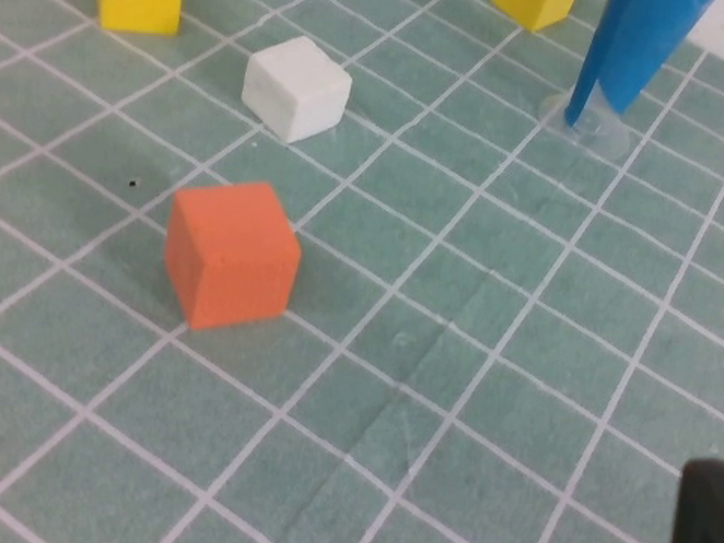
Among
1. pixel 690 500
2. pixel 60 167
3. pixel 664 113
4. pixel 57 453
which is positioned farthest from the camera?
pixel 664 113

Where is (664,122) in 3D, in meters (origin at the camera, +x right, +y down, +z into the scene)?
(0.170, -0.084, 0.512)

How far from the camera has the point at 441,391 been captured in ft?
1.138

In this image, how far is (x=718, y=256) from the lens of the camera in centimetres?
44.5

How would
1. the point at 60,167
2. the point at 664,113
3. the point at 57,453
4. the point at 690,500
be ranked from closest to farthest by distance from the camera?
the point at 690,500
the point at 57,453
the point at 60,167
the point at 664,113

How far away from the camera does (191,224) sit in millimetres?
319

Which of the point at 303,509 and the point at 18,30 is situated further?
the point at 18,30

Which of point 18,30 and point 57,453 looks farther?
point 18,30

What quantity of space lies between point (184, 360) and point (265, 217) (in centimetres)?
5.9

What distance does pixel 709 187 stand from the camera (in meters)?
0.481

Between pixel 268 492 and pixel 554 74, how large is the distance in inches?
12.41

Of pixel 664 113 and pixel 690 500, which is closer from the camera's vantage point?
pixel 690 500

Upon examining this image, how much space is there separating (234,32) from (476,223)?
6.23 inches

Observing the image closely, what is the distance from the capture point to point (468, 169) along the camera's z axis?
43.7 centimetres

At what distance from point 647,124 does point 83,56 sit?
299 millimetres

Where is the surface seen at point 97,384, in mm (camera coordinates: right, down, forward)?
(-90, 39, 311)

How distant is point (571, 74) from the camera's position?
0.520 m

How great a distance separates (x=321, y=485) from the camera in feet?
1.014

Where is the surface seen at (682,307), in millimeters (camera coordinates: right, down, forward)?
(146, 16, 414)

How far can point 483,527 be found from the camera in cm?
31.4

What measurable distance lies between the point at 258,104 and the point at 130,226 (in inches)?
3.75

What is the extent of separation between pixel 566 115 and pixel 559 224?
0.274 ft

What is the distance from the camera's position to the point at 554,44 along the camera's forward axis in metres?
0.536
